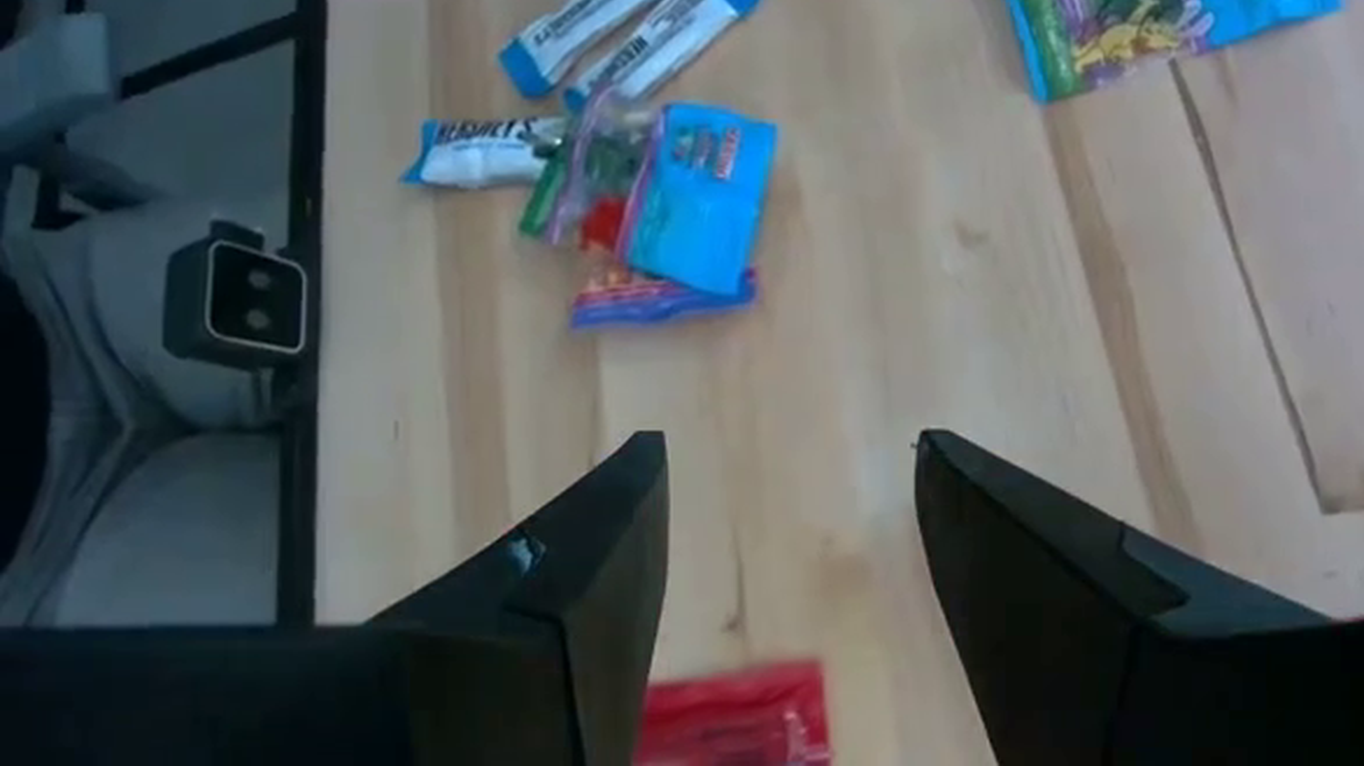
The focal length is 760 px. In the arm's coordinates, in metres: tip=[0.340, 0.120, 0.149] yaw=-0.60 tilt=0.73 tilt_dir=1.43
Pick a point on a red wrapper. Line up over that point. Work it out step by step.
Red wrapper: at (734, 722)
Spot straight below the gripper: (946, 523)
Error right in the picture ≈ -0.070 m
Error up in the picture ≈ -0.062 m
Picture right, in the arm's axes = (cos(yaw), sin(yaw)) = (cos(-0.60), sin(-0.60)) = (0.825, -0.565)
Picture up, in the arm's axes = (-sin(yaw), cos(yaw)) = (0.565, 0.825)
Move = error right · picture right + error up · picture up = -0.070 · (0.825, -0.565) + (-0.062) · (0.565, 0.825) = (-0.093, -0.012) m
Goal = tip + move = (0.340, 0.120) + (-0.093, -0.012) = (0.247, 0.108) m
Distance to move = √((-0.093)² + (-0.012)²) = 0.094 m
Lined up before the move (within 0.02 m)? 0.094 ≥ 0.02, so no
